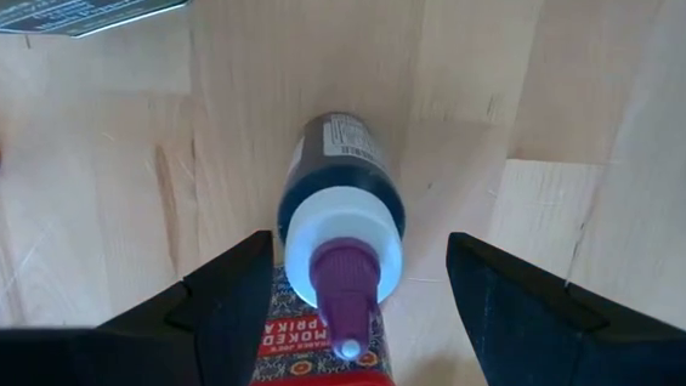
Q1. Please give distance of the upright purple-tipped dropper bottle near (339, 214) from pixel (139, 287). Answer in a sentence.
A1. Going straight from the upright purple-tipped dropper bottle near (339, 214) to pixel (139, 287) covers 16.2 cm.

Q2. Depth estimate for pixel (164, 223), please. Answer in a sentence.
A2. The distance between the lens and pixel (164, 223) is 18.8 cm.

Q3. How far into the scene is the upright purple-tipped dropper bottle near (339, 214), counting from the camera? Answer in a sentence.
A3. From the viewpoint of this photo, the upright purple-tipped dropper bottle near (339, 214) is 8.5 cm away.

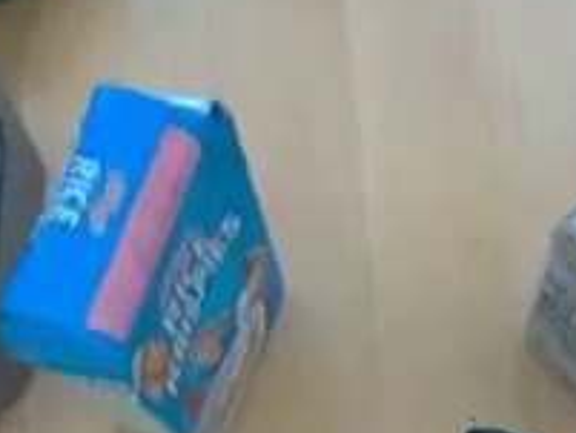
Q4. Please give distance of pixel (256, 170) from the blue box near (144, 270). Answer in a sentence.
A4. Going straight from pixel (256, 170) to the blue box near (144, 270) covers 15.4 cm.

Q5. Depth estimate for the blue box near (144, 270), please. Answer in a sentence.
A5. The distance between the lens and the blue box near (144, 270) is 22.0 cm.

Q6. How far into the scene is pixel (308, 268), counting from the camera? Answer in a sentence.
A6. From the viewpoint of this photo, pixel (308, 268) is 34.9 cm away.

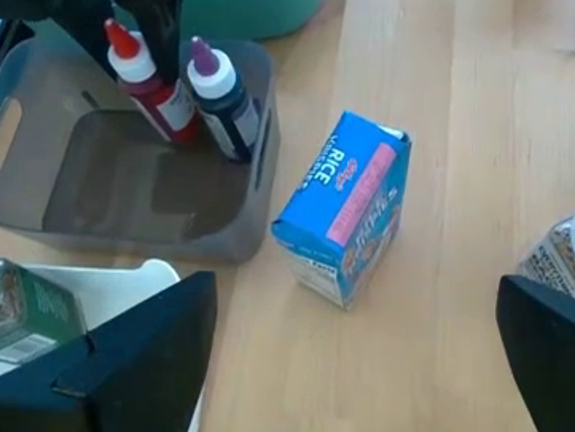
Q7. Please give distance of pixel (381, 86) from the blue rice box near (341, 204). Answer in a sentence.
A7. Going straight from pixel (381, 86) to the blue rice box near (341, 204) covers 20.1 cm.

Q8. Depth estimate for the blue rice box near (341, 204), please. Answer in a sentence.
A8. The distance between the lens and the blue rice box near (341, 204) is 23.9 cm.

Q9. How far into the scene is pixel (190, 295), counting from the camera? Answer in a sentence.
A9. From the viewpoint of this photo, pixel (190, 295) is 9.3 cm away.

